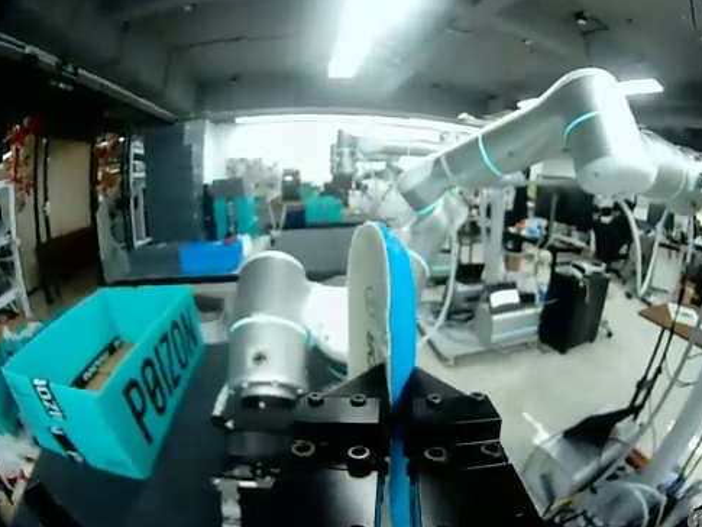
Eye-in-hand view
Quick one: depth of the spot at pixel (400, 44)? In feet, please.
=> 9.5
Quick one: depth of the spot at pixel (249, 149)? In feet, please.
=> 15.5
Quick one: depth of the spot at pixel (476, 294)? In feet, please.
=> 6.3
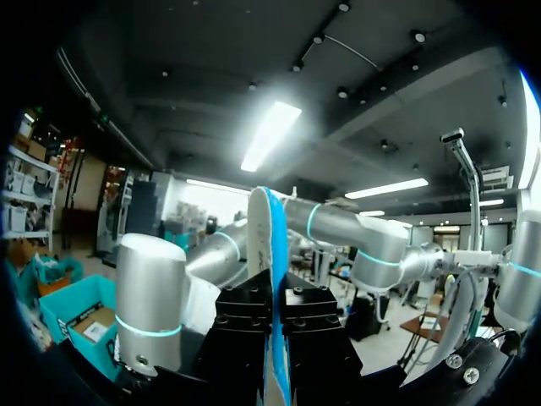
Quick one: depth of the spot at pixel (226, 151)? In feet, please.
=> 13.2
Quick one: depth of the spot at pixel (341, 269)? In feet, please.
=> 7.4
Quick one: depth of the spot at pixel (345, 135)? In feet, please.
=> 7.6
